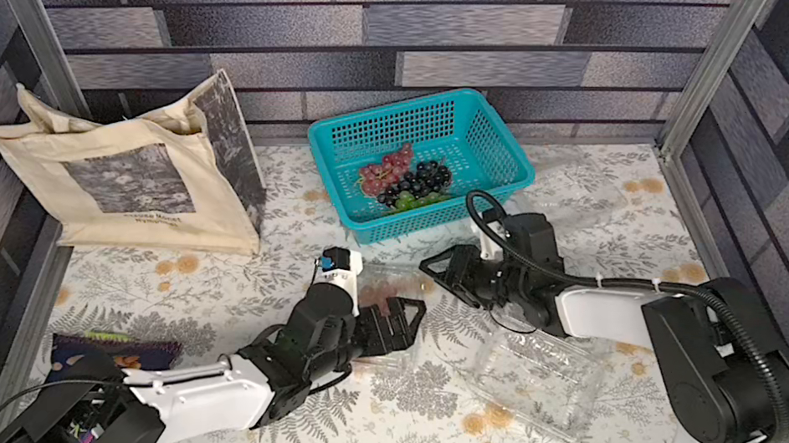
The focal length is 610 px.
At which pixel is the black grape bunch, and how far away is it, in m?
(427, 176), 1.128 m
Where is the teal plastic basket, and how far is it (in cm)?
(390, 170), 114.7 cm
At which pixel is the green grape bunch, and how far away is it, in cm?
(405, 201), 108.3 cm
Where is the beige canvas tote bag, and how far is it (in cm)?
(187, 175), 94.8 cm
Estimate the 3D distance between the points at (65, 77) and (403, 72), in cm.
63.0
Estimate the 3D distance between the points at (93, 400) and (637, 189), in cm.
102.3
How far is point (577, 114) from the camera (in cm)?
124.0
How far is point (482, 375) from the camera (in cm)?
92.3
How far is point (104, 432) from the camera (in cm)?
50.2
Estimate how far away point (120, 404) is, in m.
0.496
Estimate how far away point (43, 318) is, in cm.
100.8
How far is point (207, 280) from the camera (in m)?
1.033
